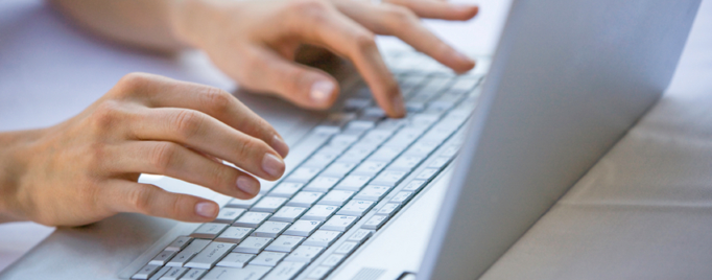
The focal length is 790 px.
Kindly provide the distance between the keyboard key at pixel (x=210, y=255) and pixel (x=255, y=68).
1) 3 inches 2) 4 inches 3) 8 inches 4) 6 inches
3) 8 inches
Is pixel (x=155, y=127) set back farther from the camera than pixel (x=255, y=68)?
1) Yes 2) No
2) No
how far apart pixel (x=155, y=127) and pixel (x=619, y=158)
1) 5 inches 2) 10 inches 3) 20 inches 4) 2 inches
2) 10 inches
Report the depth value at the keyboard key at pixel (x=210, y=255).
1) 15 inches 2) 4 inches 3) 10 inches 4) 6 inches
1) 15 inches
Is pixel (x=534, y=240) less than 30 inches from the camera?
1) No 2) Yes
2) Yes
